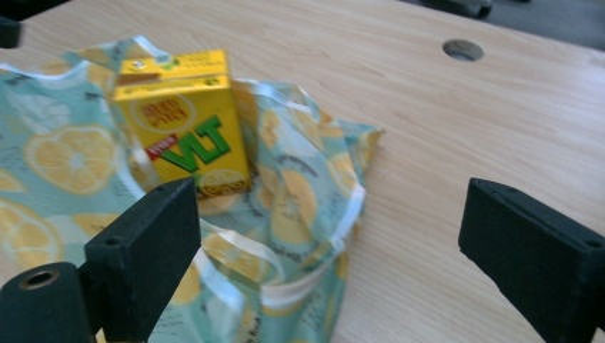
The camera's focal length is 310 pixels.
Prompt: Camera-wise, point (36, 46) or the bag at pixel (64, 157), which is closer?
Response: The bag at pixel (64, 157), I think.

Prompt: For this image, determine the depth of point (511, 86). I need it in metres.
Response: I'd estimate 0.343 metres.

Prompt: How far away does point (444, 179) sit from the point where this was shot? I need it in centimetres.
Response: It's 26.5 centimetres away.

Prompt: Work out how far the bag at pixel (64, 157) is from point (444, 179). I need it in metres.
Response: Somewhere around 0.296 metres.

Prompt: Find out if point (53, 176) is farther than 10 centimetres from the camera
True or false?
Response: True

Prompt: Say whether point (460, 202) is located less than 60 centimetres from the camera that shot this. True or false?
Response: True

